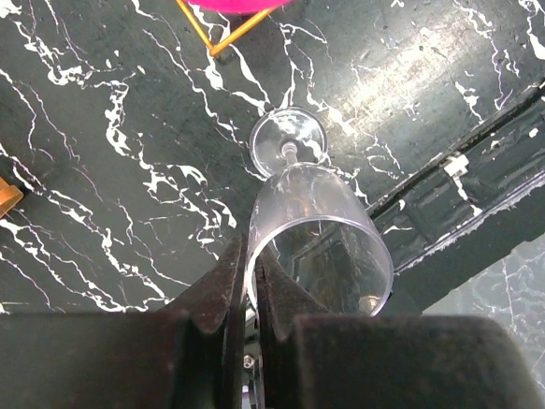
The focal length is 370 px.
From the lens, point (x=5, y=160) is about 33.3 cm away.
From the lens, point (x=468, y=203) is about 35.7 cm away.
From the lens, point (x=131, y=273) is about 37.6 cm away.
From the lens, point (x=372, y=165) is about 34.1 cm away.
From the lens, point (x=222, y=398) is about 6.3 cm away.
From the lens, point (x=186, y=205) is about 35.2 cm away.
